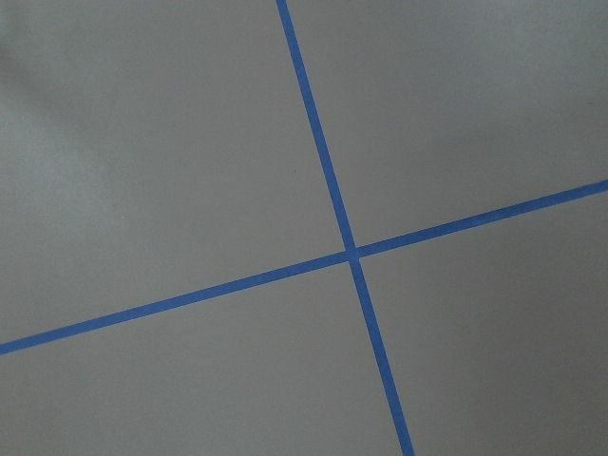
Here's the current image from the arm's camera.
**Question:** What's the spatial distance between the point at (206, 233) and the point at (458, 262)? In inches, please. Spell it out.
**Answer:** Ten inches

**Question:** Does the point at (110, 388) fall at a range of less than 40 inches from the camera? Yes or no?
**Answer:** Yes

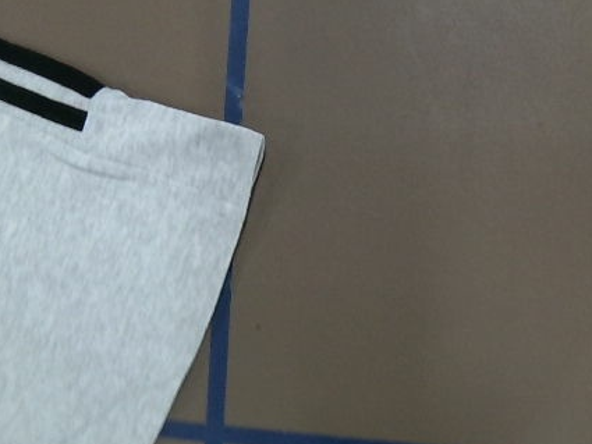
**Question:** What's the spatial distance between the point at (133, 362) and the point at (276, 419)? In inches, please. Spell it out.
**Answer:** Three inches

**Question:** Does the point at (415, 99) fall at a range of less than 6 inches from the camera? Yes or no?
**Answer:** No

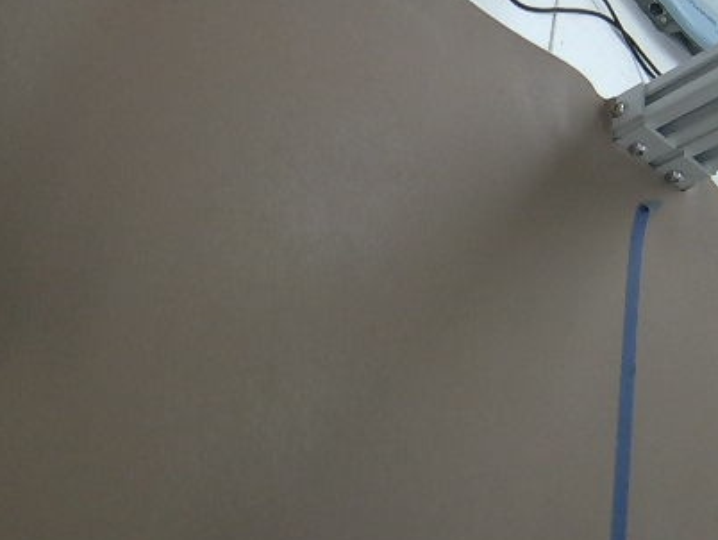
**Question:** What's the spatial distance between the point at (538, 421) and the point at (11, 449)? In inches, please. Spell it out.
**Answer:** Nine inches

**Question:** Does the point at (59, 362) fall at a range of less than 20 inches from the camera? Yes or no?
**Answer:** Yes

